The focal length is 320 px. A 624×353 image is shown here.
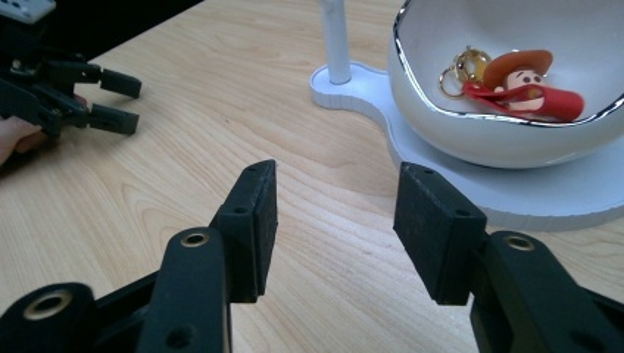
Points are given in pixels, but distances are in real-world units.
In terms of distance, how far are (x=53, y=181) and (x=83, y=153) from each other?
3.7 centimetres

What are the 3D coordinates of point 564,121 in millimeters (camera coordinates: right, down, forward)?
(112, -24, 141)

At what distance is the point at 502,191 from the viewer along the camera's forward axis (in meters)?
0.19

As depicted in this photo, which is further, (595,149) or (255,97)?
(255,97)

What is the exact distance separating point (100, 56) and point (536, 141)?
0.57 m

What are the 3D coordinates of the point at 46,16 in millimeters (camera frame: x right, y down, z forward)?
(-234, -141, 280)

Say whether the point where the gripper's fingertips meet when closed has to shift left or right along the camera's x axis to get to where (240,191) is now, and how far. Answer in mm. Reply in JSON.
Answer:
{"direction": "left", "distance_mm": 28}

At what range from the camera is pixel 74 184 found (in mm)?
290

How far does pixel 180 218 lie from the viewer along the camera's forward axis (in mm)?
239

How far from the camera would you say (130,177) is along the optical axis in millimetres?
282

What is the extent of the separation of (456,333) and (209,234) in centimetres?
14.2

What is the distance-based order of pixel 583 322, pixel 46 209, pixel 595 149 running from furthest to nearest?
pixel 46 209, pixel 595 149, pixel 583 322

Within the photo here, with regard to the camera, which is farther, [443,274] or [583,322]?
[443,274]

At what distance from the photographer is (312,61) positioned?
0.36 metres

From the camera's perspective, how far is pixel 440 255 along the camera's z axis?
78 mm

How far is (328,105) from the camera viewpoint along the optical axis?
11.40 inches

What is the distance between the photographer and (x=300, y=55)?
0.37m

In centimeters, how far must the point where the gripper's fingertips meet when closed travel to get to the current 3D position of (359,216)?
10.3

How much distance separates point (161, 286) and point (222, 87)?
1.079ft

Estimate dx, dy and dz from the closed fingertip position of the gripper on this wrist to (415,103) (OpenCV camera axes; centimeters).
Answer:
(4.7, -4.6, 6.0)

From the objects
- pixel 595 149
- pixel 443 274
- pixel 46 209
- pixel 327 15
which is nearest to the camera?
pixel 443 274

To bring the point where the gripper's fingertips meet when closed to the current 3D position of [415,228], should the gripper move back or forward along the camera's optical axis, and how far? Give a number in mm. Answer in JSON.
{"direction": "back", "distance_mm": 21}

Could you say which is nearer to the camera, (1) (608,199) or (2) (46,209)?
(1) (608,199)

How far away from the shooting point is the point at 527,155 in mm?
153

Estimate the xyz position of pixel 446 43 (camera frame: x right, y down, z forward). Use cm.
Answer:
(9.9, -9.8, 23.4)

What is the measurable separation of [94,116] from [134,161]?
56mm

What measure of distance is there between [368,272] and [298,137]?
0.440ft
